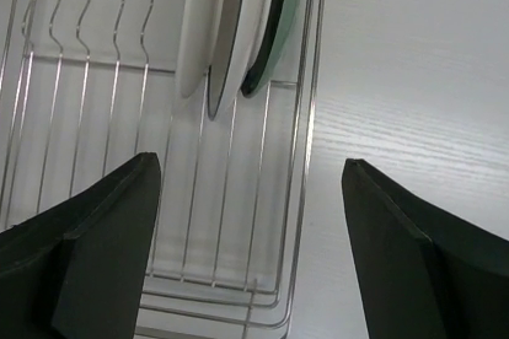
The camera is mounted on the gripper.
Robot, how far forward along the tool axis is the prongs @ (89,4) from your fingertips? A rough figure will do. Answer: 13 inches
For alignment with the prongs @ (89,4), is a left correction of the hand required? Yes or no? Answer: yes
